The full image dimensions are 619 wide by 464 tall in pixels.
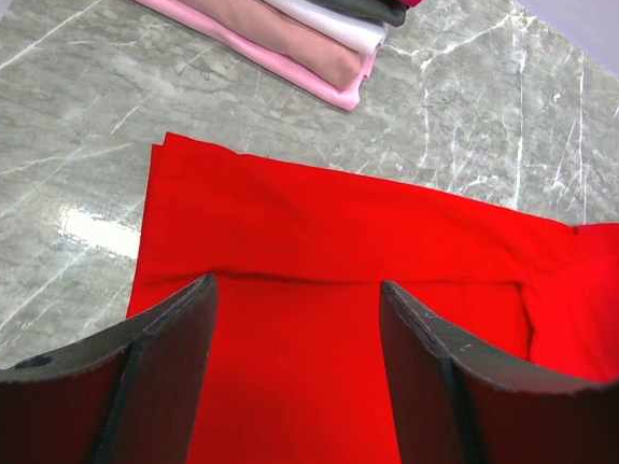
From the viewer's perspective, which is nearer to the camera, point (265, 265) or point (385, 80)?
point (265, 265)

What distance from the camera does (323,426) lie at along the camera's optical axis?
32.7 cm

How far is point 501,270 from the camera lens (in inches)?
16.38

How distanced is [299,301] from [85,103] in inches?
8.45

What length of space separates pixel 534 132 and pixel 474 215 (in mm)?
147

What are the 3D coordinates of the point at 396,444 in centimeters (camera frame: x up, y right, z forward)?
(-17.8, 7.3, 34.8)

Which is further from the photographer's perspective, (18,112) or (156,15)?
(156,15)

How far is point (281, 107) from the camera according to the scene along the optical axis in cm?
36.0

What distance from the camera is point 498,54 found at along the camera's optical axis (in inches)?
18.59

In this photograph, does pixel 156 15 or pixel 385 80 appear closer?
pixel 156 15

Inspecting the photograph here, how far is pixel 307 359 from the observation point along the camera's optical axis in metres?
0.33

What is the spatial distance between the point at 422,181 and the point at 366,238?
0.09 m

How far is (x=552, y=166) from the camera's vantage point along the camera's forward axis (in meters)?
0.48

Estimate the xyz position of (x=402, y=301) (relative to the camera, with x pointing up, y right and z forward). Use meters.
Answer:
(-0.020, 0.026, 0.120)

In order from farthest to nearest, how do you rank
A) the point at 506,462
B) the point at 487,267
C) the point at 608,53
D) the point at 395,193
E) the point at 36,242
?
the point at 608,53 → the point at 487,267 → the point at 395,193 → the point at 36,242 → the point at 506,462

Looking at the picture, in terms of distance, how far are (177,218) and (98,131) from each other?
0.08 metres

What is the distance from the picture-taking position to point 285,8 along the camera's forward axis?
0.31m

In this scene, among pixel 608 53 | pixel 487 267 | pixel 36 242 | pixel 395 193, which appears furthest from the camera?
pixel 608 53

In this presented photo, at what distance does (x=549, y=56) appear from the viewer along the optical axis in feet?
1.66

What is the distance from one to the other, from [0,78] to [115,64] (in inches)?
2.90

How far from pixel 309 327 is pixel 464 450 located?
0.28m

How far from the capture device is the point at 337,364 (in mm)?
340

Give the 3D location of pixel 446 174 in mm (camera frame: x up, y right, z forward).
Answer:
(56, 135, 416)
